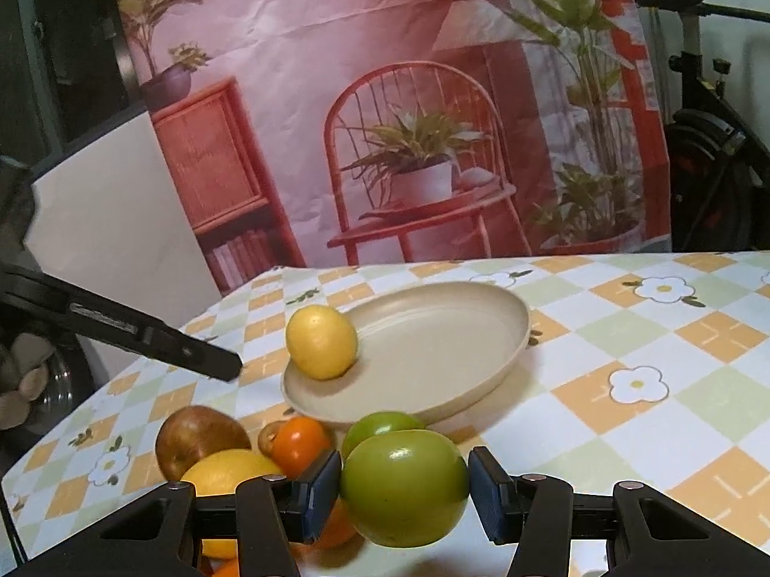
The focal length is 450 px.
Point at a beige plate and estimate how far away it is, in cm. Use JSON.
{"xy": [436, 347], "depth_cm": 35.4}
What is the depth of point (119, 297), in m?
1.181
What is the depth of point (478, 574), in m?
0.178
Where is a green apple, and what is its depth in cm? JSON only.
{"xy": [403, 486], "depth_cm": 12.4}
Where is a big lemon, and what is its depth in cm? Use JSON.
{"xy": [321, 336], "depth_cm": 33.4}
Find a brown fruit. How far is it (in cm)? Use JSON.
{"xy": [195, 432], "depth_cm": 24.7}
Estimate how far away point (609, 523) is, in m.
0.084
